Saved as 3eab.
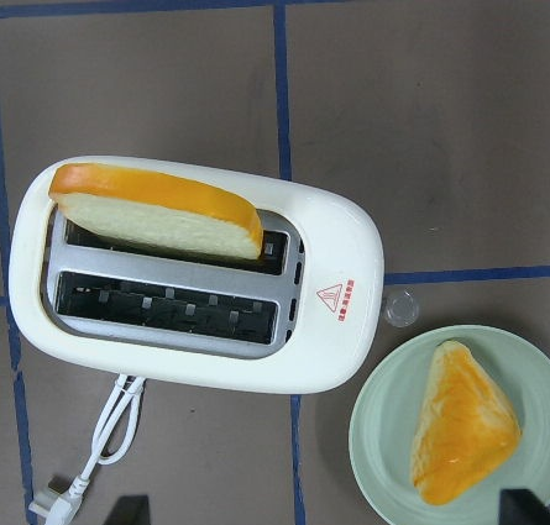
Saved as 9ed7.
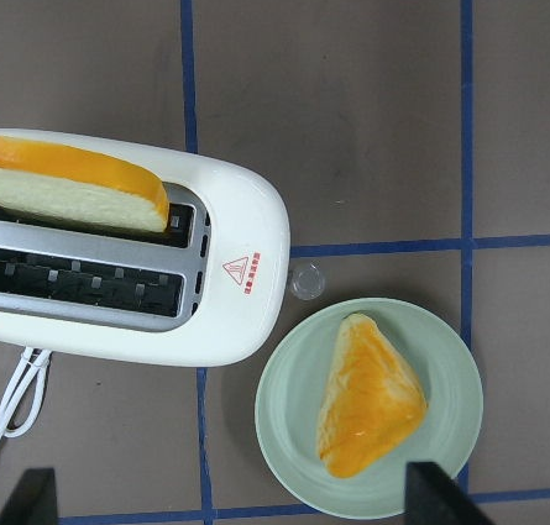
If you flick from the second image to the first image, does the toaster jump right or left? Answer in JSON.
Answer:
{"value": "right"}
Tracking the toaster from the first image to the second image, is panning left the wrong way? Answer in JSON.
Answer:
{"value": "no"}
